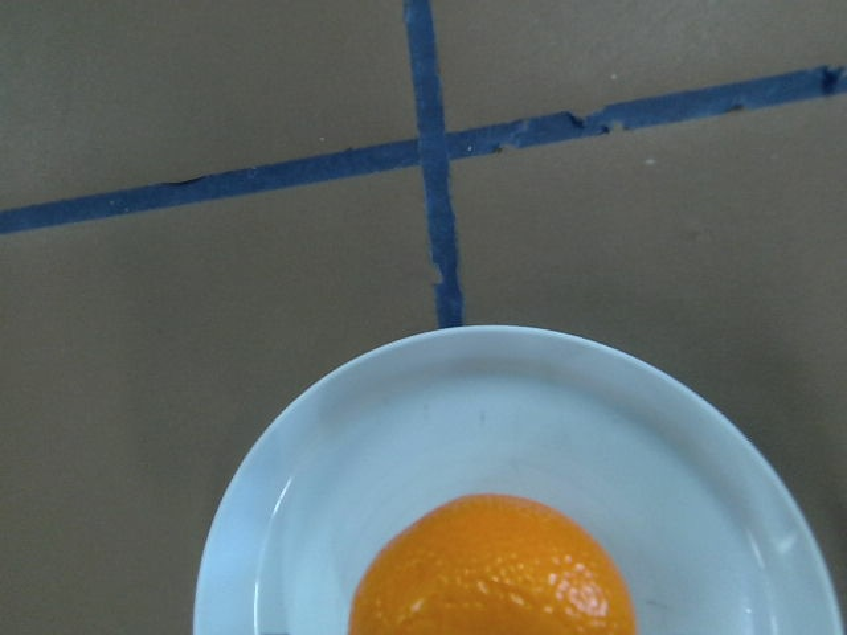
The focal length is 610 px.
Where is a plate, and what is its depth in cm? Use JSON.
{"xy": [503, 409], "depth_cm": 19.9}
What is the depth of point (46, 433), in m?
0.235
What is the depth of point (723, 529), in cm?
18.3
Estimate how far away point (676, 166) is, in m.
0.199
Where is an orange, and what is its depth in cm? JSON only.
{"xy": [492, 569], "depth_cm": 15.8}
